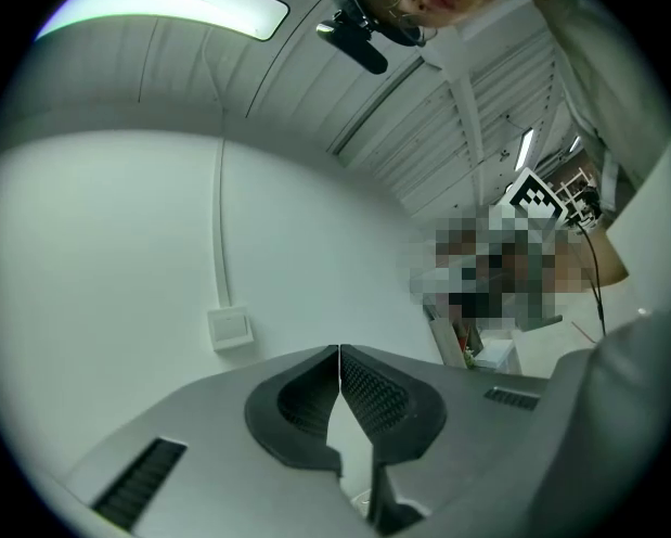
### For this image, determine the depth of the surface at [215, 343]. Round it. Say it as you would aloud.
Twenty-six centimetres.

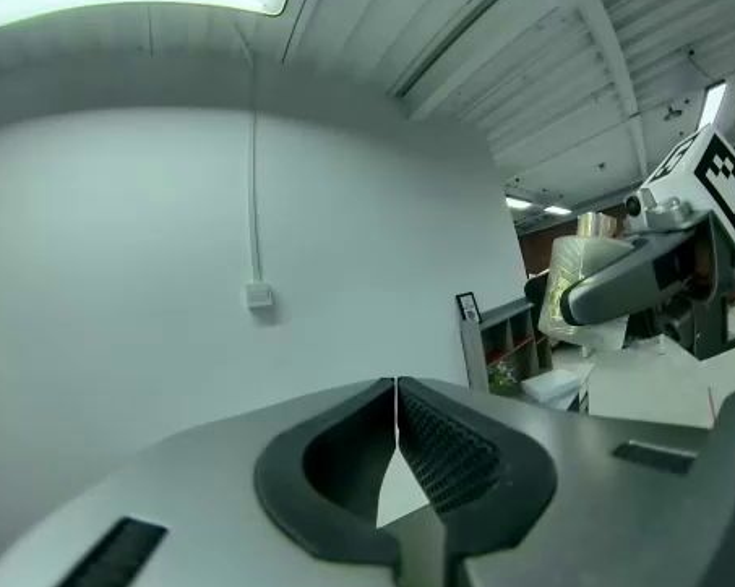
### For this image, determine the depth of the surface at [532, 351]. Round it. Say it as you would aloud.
One hundred forty-five centimetres.

